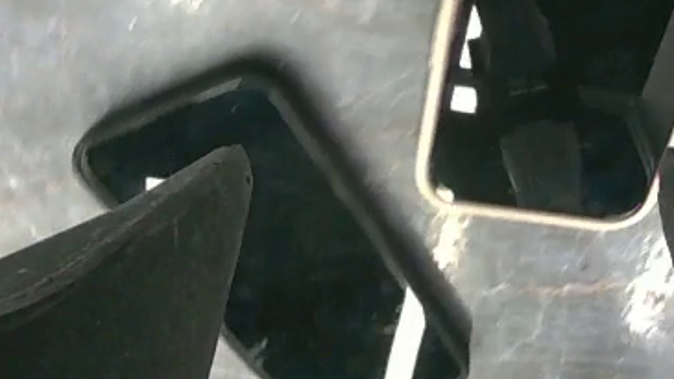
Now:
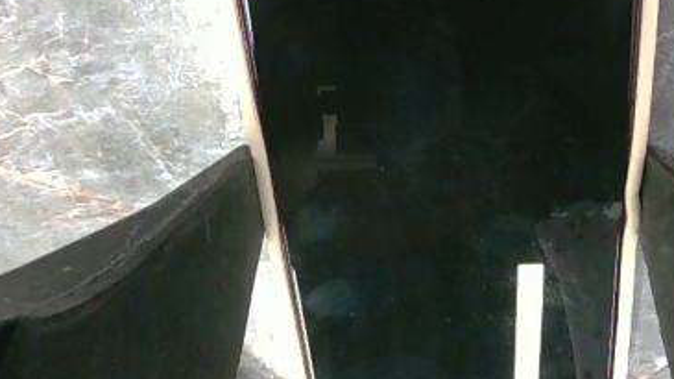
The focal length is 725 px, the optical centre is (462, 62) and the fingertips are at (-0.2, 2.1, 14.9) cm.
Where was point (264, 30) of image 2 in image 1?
out of view
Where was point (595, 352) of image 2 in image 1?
[641, 172]
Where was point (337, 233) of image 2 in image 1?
[491, 44]
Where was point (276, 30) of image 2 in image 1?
out of view
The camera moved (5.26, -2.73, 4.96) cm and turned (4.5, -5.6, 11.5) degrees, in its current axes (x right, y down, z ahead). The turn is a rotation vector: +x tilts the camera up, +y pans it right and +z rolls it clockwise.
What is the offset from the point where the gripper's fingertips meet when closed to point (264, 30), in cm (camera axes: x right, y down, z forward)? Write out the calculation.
Same point in image 1: out of view, so can't triangulate
Depth ≈ 13.1 cm
Right of the camera = (x - centre x) × depth / focal length = (264 - 462) × 13.1 / 725 = -3.6 cm
Down from the camera = (y - centre y) × depth / focal length = (30 - 62) × 13.1 / 725 = -0.6 cm
From the fingertips = (right, down, depth) - fingertips = (-3.6, -0.6, 13.1) - (-0.2, 2.1, 14.9) = (-3.4, -2.7, -1.8) cm
If I closed now, would that point be between the fingertips? no
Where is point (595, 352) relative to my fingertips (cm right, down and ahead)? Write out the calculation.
Same point in image 1: (641, 172)
Lens distortion: small
Corrected for the turn = (641, 172) rotated by (-4.5, 5.6, -11.5) degrees = (746, 188)
Disparity in y = 188 - 352 = -164 px
Pixels from centre = 188 - 62 = 126 px
Depth = (focal length × move down - pixels from centre × move ahead) / disparity = (725 × (-2.73) - 126 × 4.96) / (-164) = (-1979.25 - 624.96) / (-164) = -2604.21 / (-164) = 15.9 cm
Right of the camera = (x - centre x) × depth / focal length = (595 - 462) × 15.9 / 725 = 2.9 cm
Down from the camera = (y - centre y) × depth / focal length = (352 - 62) × 15.9 / 725 = 6.4 cm
From the fingertips = (right, down, depth) - fingertips = (2.9, 6.4, 15.9) - (-0.2, 2.1, 14.9) = (3.1, 4.3, 1.0) cm
If I closed now, would that point be between the fingertips? no
